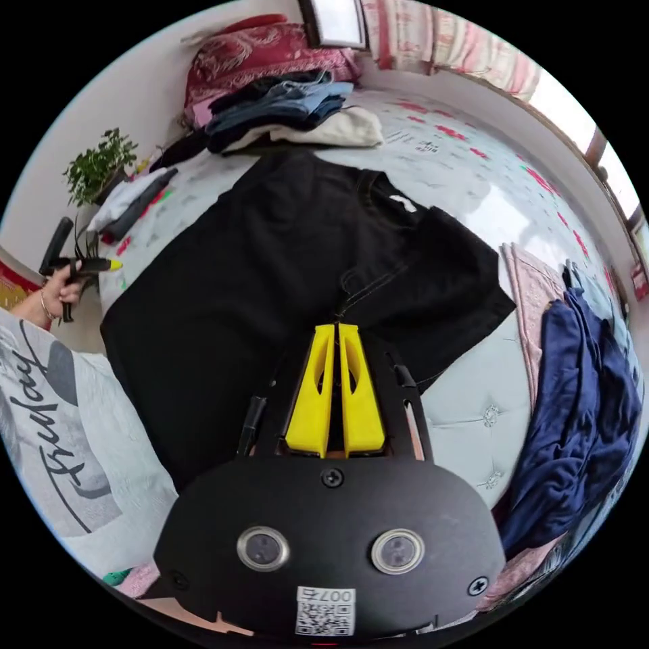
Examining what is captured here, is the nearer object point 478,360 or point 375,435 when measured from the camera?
point 375,435

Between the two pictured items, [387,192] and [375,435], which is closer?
[375,435]

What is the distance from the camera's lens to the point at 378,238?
270 millimetres

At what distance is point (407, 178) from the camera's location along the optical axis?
1.101 feet

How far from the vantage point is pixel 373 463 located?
1.86 inches

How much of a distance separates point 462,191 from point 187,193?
0.78m

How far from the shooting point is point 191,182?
427 millimetres

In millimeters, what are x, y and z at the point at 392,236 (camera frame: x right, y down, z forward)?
(116, -156, 276)

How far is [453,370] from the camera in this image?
233 mm

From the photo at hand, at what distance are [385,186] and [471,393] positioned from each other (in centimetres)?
41.1

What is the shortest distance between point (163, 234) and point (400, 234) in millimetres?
579

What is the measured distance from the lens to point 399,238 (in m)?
0.27

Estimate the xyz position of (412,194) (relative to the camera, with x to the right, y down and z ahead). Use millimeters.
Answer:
(195, -297, 320)

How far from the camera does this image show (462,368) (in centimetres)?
23.2

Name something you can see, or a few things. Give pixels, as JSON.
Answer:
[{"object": "green potted plant", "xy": [98, 165]}]

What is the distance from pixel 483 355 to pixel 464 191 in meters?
0.41

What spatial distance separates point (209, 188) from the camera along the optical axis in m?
0.40

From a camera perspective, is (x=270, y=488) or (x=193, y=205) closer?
(x=270, y=488)
